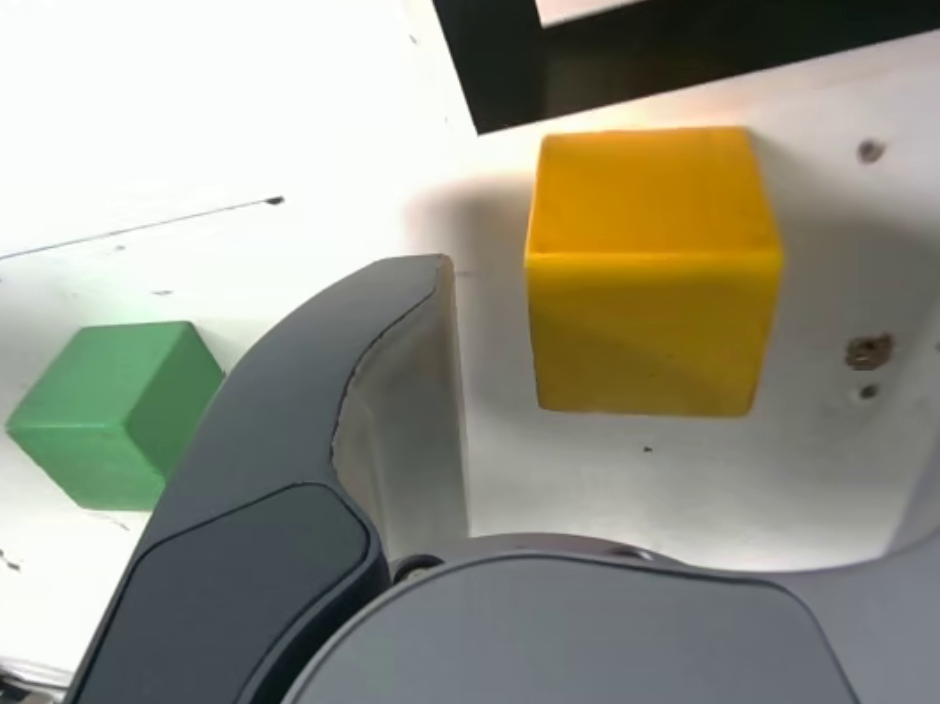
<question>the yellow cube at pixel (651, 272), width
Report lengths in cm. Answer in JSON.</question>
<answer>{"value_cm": 3.9}</answer>
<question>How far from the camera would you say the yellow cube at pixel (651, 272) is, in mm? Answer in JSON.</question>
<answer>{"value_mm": 108}</answer>
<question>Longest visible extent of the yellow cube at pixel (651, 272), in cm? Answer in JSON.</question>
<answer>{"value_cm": 5.4}</answer>
